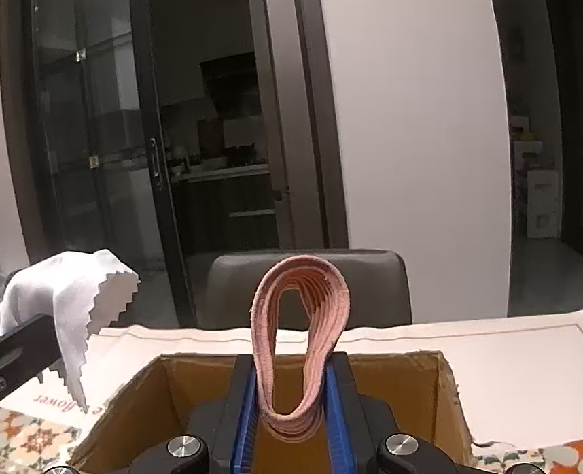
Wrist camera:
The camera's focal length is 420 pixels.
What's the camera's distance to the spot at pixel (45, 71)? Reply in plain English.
I'd say 164 centimetres.
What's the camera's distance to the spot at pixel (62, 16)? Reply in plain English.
I'd say 155 centimetres.
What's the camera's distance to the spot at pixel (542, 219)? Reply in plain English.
I'd say 300 centimetres.
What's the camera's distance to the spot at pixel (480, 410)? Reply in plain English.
I'd say 41 centimetres.
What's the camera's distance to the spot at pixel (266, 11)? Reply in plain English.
I'd say 151 centimetres.
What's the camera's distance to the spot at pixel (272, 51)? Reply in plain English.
I'd say 154 centimetres.
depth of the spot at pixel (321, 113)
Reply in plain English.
Maybe 135 centimetres.
